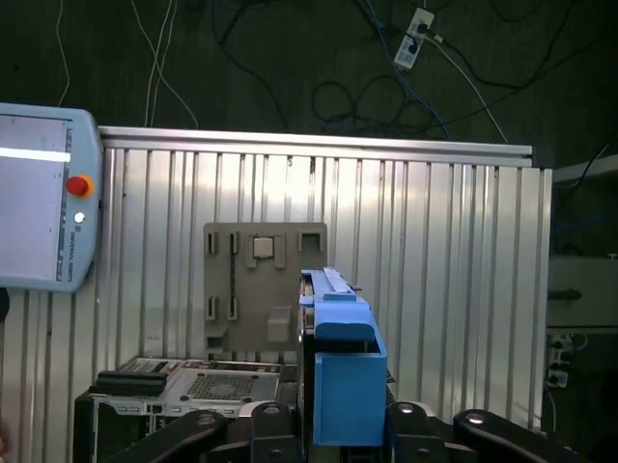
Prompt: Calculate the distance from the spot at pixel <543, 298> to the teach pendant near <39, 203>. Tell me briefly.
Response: About 34.0 inches.

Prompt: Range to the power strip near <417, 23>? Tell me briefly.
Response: Approximately 58.4 inches.

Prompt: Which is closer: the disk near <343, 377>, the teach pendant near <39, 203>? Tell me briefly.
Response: Pretty sure it's the disk.

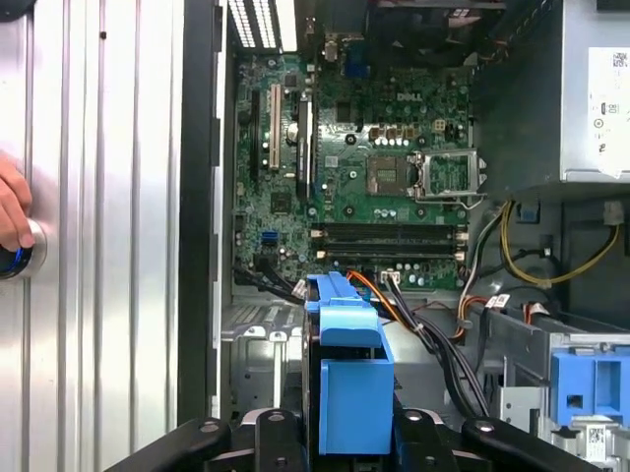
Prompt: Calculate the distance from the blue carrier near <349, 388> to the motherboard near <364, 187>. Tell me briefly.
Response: About 12.6 inches.

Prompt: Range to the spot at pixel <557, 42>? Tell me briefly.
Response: Approximately 10.8 inches.

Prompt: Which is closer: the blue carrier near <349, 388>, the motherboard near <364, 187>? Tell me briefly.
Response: Pretty sure it's the blue carrier.

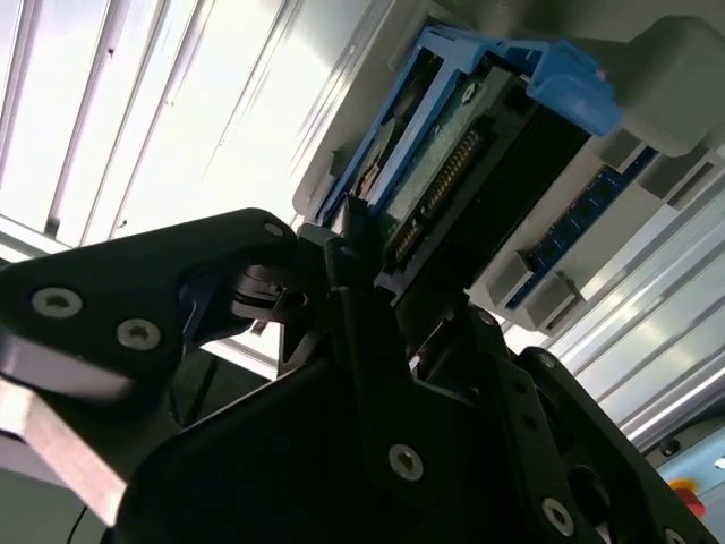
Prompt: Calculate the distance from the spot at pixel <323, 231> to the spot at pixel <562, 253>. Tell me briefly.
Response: About 8.1 inches.

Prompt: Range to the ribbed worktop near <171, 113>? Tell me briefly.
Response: Approximately 10.6 inches.

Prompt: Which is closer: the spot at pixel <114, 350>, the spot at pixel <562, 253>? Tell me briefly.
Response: Pretty sure it's the spot at pixel <114, 350>.

